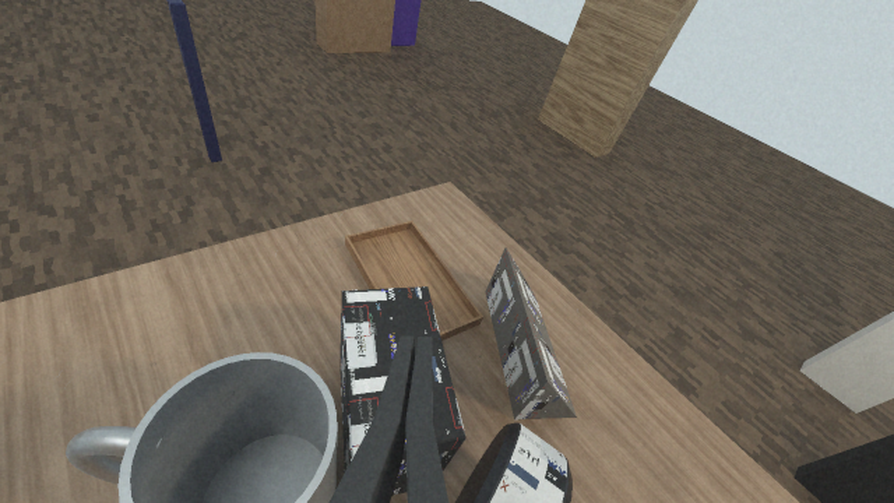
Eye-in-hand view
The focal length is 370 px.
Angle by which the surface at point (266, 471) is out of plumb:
90°
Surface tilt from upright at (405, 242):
90°
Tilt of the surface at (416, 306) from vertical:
90°
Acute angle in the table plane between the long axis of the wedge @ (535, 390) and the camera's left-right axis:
84°
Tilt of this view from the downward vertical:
47°
